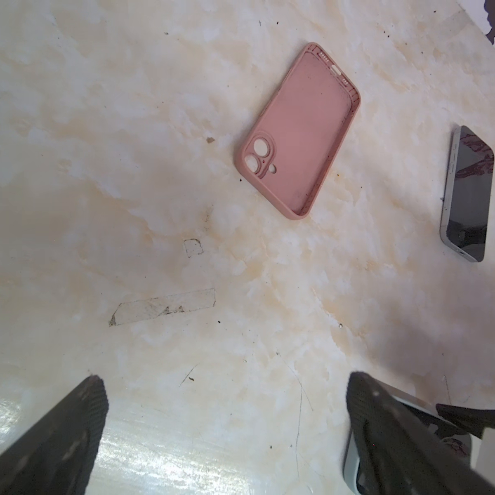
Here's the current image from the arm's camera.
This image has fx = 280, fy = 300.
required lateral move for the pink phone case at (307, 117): Right
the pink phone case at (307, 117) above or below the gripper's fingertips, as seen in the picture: Above
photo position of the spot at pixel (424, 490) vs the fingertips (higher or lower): Lower
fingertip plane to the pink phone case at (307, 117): 0.204 m
